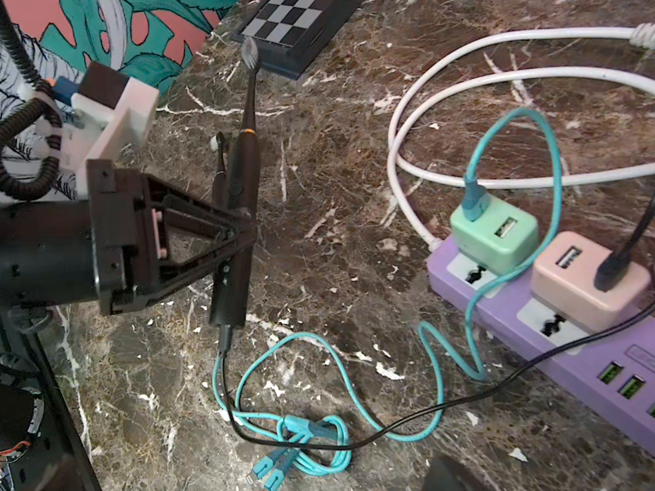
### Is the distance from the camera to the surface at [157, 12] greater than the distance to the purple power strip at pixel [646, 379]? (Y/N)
Y

